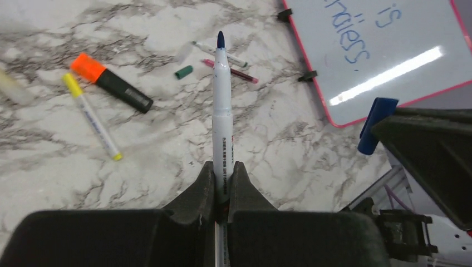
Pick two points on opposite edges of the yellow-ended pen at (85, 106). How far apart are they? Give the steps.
Physical span ≈ 12.2 cm
Edges: (65, 74), (118, 159)
Span in the image = sqrt((118 - 65)^2 + (159 - 74)^2) = 100 px
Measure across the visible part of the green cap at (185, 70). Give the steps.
Physical span ≈ 3.2 cm
Edges: (175, 76), (192, 67)
Span in the image = sqrt((192 - 175)^2 + (76 - 67)^2) = 19 px
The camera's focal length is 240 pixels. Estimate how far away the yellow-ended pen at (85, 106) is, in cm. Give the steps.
Depth = focal length * physical span / span in the image = 240 * 12.2 / 100 = 29.3 cm
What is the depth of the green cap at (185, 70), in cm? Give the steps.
Depth = focal length * physical span / span in the image = 240 * 3.2 / 19 = 40.4 cm
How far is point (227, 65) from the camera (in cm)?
10.6
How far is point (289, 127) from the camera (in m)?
0.501
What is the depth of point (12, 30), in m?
0.281
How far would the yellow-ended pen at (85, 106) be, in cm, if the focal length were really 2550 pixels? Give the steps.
Depth = focal length * physical span / span in the image = 2550 * 12.2 / 100 = 311.1 cm
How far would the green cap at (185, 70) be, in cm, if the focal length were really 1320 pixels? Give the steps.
Depth = focal length * physical span / span in the image = 1320 * 3.2 / 19 = 222.3 cm
